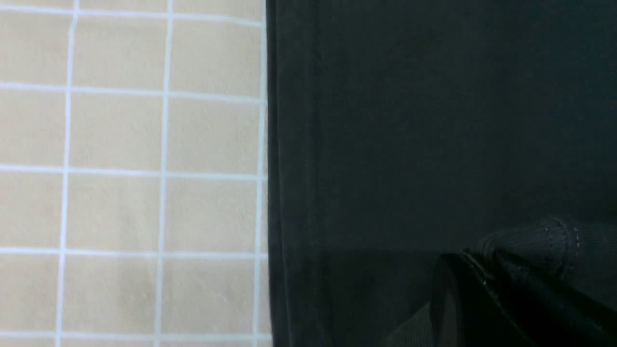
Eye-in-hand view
The camera sees the spot at pixel (391, 304) at a depth of 8.6 inches.
In this image, the depth of the spot at pixel (315, 316) is roughly 8.5 inches.
From the lens, the spot at pixel (549, 104) is about 9.1 inches away.
From where the picture was taken, the spot at pixel (9, 104) is about 8.4 inches away.
The camera is separated from the spot at pixel (572, 67) by 9.1 inches.
The image puts the spot at pixel (450, 34) at a depth of 9.1 inches.
